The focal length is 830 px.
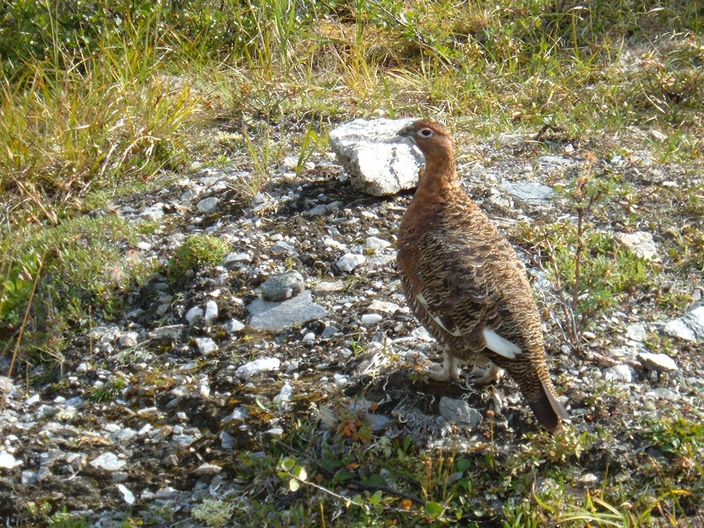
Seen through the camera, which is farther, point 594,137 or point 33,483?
point 594,137

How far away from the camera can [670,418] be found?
3354mm

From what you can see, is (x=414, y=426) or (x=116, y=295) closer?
(x=414, y=426)

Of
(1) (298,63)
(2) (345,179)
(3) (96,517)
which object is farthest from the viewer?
(1) (298,63)

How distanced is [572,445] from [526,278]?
0.75 meters

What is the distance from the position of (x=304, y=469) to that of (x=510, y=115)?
375 cm

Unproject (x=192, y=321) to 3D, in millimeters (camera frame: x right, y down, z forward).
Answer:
(-814, 295, 4247)

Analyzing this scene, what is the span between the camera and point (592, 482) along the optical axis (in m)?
3.16

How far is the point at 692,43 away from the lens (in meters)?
6.52

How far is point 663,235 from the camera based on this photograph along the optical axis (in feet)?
15.5

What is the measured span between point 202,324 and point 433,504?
1723 millimetres

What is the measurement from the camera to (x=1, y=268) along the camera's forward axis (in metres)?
4.25

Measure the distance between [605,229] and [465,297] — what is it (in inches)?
70.0

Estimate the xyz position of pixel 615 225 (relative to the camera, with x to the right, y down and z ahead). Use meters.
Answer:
(1.55, -0.23, 4.83)

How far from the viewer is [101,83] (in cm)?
580

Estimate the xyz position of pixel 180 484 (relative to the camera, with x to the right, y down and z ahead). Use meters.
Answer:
(-0.69, 0.89, 3.38)

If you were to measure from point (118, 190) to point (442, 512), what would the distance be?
3.33 metres

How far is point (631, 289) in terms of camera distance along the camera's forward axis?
4104mm

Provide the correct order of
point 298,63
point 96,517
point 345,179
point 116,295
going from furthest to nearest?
point 298,63 → point 345,179 → point 116,295 → point 96,517

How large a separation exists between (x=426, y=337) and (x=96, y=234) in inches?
81.9

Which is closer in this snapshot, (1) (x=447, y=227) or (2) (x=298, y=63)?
(1) (x=447, y=227)

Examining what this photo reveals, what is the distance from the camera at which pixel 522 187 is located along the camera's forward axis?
17.3ft

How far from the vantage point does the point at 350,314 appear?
13.8ft
